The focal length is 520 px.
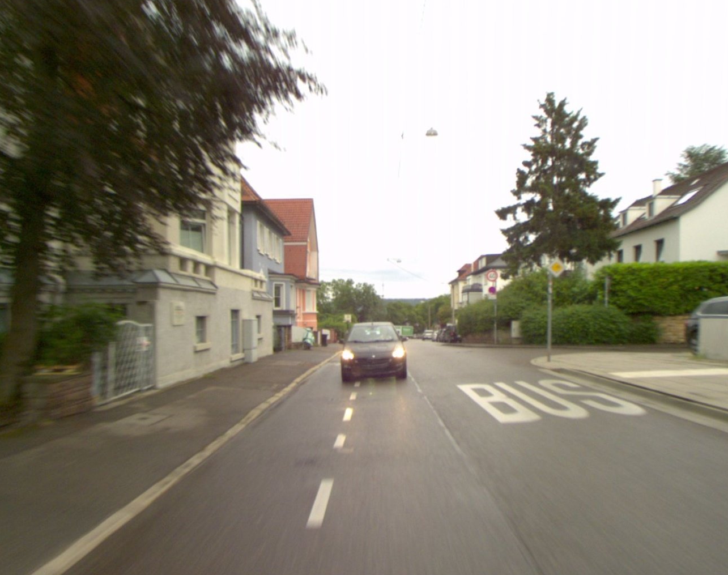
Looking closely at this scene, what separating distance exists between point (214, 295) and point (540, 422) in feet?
29.7

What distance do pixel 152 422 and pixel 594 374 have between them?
385 inches

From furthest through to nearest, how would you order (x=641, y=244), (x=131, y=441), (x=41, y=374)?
(x=641, y=244)
(x=41, y=374)
(x=131, y=441)

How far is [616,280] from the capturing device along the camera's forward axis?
76.3 ft

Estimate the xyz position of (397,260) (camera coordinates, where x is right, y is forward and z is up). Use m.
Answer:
(3.21, 49.75, 2.44)

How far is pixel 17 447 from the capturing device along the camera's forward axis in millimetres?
6113

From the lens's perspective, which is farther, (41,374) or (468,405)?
(468,405)

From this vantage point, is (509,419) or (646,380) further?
(646,380)

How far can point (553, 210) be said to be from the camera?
31.8 meters

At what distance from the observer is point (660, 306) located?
871 inches

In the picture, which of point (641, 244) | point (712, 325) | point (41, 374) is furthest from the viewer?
point (641, 244)

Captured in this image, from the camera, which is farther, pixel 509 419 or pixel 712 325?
pixel 712 325

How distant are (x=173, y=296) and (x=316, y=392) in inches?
148

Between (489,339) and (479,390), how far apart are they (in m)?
17.7

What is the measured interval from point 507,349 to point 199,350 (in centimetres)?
1531

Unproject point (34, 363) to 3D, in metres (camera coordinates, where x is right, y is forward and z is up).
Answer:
(-4.87, 7.64, -1.14)

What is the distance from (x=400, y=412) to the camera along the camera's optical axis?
915 cm

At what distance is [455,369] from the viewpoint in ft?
52.2

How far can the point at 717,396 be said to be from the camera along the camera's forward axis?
27.7 feet

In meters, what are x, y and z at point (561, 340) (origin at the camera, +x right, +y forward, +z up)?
(8.98, 23.14, -2.48)

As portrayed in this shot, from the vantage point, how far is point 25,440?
639 cm

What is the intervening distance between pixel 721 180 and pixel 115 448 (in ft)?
109

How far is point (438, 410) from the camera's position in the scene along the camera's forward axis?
921 cm
